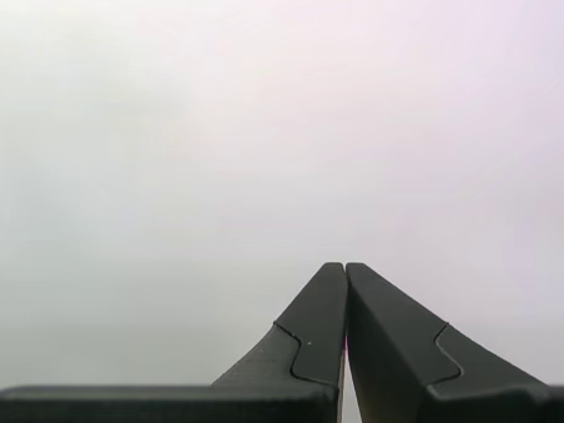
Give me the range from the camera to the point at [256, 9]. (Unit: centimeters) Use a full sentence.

The depth of the point at [256, 9] is 80.6 cm.

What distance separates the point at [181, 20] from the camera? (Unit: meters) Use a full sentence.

The camera sees the point at [181, 20] at a depth of 0.817 m.

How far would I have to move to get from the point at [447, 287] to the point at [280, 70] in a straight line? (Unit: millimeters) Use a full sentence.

The Euclidean distance from the point at [447, 287] to the point at [280, 70] measures 519 mm.

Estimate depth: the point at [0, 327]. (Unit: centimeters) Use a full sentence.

The point at [0, 327] has a depth from the camera of 101.0 cm.

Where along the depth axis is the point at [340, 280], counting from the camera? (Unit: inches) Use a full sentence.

The distance from the camera to the point at [340, 280] is 3.7 in.

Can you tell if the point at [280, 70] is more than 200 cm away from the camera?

No.

